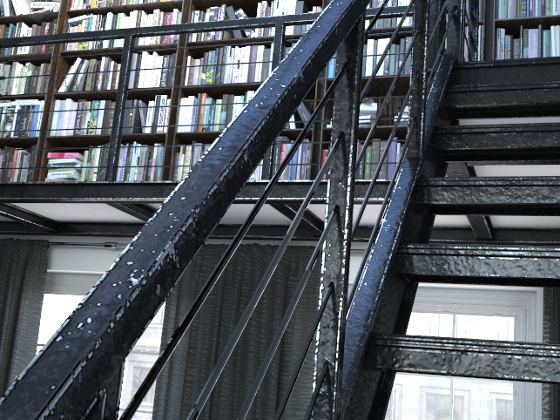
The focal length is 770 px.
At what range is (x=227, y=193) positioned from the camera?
0.65 metres

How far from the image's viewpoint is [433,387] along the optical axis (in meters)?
4.13

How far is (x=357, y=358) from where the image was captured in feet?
3.53

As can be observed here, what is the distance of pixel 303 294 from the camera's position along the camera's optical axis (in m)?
4.22

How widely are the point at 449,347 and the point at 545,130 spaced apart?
0.77 metres

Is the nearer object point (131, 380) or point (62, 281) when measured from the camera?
point (131, 380)

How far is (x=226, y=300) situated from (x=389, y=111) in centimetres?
143

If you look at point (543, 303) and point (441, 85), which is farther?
point (543, 303)

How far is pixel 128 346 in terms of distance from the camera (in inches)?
19.6

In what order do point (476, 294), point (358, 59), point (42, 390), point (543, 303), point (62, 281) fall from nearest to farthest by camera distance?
point (42, 390) < point (358, 59) < point (543, 303) < point (476, 294) < point (62, 281)

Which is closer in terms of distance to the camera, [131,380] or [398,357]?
[398,357]

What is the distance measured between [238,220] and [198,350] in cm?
76

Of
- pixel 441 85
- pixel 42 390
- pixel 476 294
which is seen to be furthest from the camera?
pixel 476 294

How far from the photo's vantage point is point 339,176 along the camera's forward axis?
1.04 meters

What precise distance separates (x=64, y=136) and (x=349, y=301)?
3997mm

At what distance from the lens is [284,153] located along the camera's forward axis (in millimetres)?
4305

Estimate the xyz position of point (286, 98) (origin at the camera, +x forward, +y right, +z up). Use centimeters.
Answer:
(79, 1, 11)

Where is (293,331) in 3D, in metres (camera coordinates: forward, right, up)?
(4.23, 0.07, -0.67)

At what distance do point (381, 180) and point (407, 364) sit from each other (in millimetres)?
2220

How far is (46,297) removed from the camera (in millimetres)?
5056

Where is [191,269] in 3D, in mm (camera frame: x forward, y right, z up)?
(4488, -516, -347)

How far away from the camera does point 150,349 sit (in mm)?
4725

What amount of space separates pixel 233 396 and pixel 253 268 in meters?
0.71
